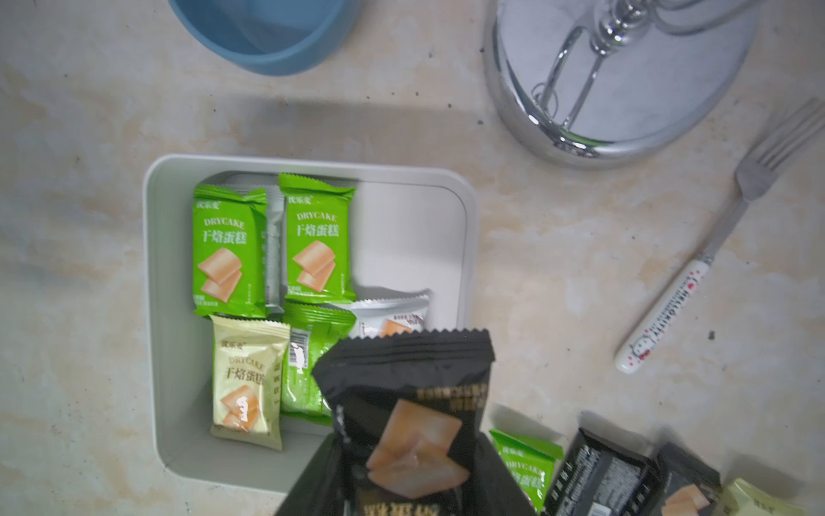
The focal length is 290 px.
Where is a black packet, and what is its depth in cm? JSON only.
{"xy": [606, 482], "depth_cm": 20.3}
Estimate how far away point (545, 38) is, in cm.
16.9
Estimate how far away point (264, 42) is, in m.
0.20
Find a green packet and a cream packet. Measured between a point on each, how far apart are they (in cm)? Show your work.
Green packet: pixel (316, 201), depth ≈ 18.9 cm
Cream packet: pixel (250, 342), depth ≈ 19.5 cm
Difference across the image ≈ 9.9 cm
Depth difference = 19.5 - 18.9 = 0.6 cm
Total distance = √(difference across the image² + depth difference²) = √(9.9² + 0.6²) = 9.9 cm
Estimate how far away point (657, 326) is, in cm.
19.0
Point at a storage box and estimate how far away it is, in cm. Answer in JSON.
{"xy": [414, 208], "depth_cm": 20.4}
